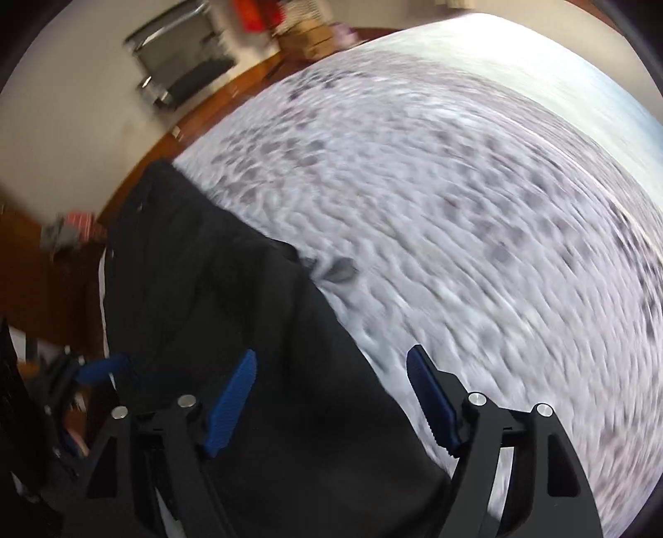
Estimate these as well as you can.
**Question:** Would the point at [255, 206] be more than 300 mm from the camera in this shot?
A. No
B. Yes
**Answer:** A.

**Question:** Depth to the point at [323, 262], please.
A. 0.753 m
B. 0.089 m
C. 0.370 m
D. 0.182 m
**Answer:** D.

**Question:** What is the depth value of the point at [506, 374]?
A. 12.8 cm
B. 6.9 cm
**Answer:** A.

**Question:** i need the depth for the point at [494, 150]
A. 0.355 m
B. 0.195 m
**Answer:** B.

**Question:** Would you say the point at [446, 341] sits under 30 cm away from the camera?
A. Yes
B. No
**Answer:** A.

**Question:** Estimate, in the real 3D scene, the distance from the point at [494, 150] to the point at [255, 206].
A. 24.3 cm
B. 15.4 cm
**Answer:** A.

